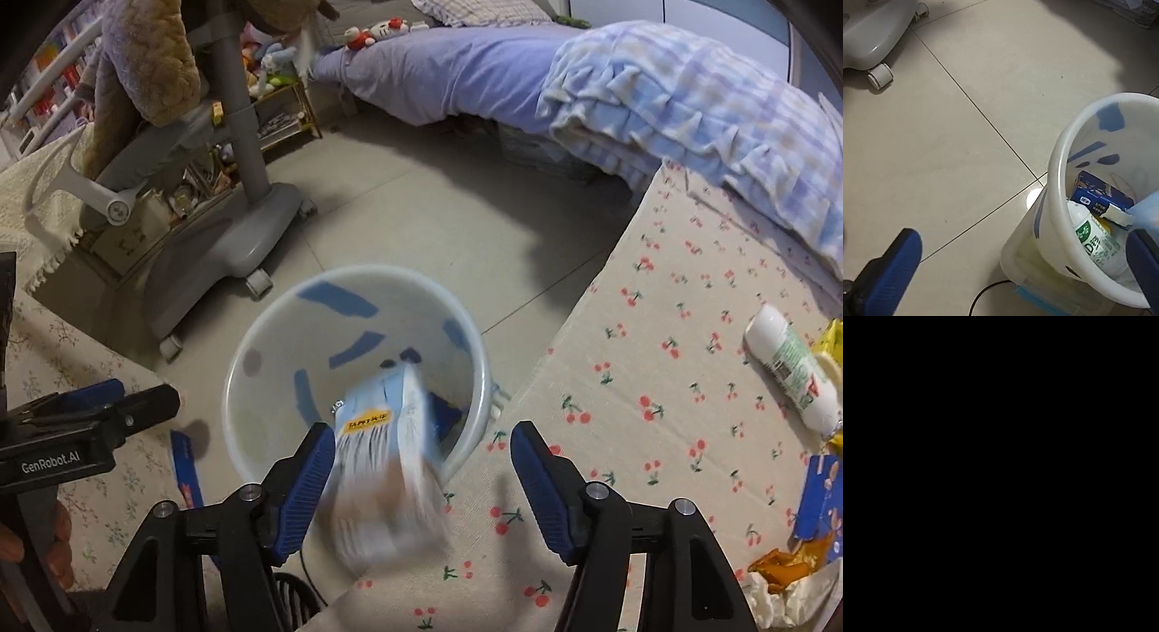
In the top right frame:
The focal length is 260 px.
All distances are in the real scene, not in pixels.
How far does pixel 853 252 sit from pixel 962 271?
22.7 cm

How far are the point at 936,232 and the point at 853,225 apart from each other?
0.599ft

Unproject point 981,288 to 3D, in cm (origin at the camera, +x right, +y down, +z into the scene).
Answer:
(-3.8, 22.8, 41.6)

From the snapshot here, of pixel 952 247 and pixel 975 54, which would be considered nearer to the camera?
pixel 952 247

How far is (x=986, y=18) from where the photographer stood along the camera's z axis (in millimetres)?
720

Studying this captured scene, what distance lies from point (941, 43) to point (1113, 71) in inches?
19.02

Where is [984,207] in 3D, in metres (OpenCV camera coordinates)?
(-0.032, 0.091, 0.480)

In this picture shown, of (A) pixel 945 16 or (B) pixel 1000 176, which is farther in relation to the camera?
(A) pixel 945 16

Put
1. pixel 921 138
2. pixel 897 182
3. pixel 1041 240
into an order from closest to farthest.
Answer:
pixel 1041 240, pixel 897 182, pixel 921 138

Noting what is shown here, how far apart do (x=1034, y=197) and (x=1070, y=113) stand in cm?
21.6

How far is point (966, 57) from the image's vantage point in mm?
643

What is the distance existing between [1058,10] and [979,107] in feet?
1.573

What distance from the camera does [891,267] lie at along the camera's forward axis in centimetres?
8.3

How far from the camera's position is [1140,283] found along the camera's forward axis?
86 millimetres

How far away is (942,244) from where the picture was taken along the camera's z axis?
0.449 m

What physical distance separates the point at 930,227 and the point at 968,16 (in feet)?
2.054

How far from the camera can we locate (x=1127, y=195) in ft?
1.111

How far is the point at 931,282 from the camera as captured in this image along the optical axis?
1.373ft

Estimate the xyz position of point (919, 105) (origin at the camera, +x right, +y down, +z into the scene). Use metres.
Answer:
(-0.189, -0.120, 0.575)

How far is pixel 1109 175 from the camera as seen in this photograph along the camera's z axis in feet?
1.127

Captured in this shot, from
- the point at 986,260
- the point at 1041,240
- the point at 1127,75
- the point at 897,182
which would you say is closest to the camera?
the point at 1041,240

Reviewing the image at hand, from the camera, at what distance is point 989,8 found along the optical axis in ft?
2.452

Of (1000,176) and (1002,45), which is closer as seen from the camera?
(1000,176)
